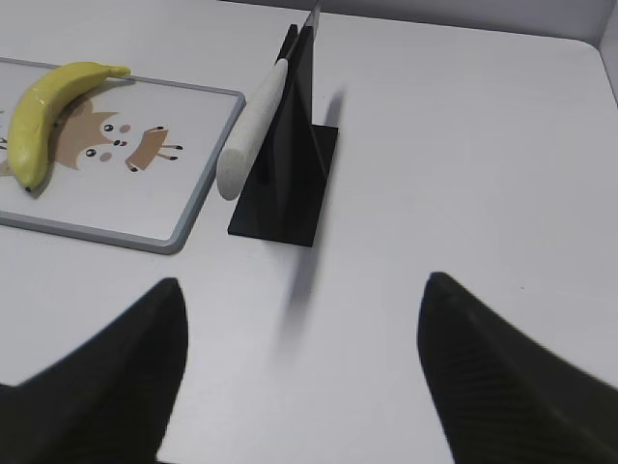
The z-distance from the camera to the cutting board near (208, 185) is 47.0 cm.
The Euclidean distance from the point at (300, 239) to the knife stand near (291, 164) measures 6.8 cm.
The depth of the knife stand near (291, 164) is 42.3 cm.
Depth-wise, of the point at (353, 177) and the point at (85, 272), the nearer is the point at (85, 272).
For the point at (271, 381) versus the point at (201, 104), closer to the camera is the point at (271, 381).
The range from the camera to the point at (300, 239) is 42.9 cm.
The camera sees the point at (303, 278) at a depth of 40.7 cm.
